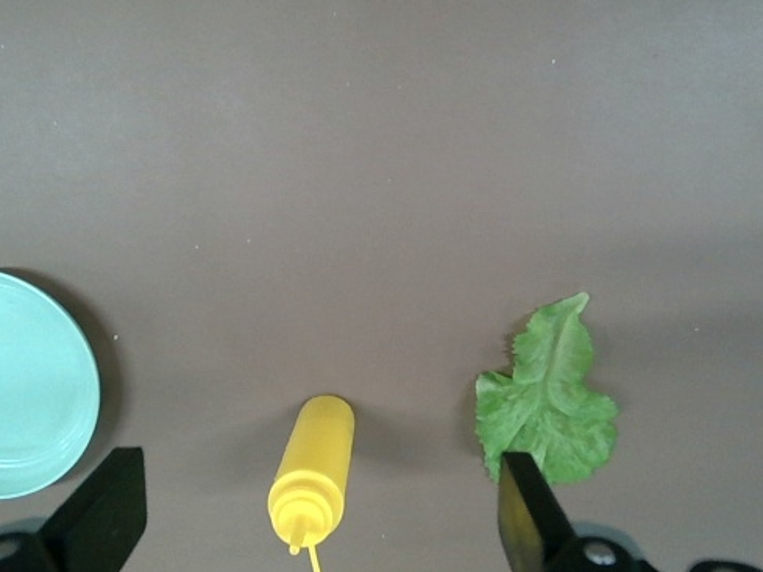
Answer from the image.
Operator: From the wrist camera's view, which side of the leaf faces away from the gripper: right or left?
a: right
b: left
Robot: a
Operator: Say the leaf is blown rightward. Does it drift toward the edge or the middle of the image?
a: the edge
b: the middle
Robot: a
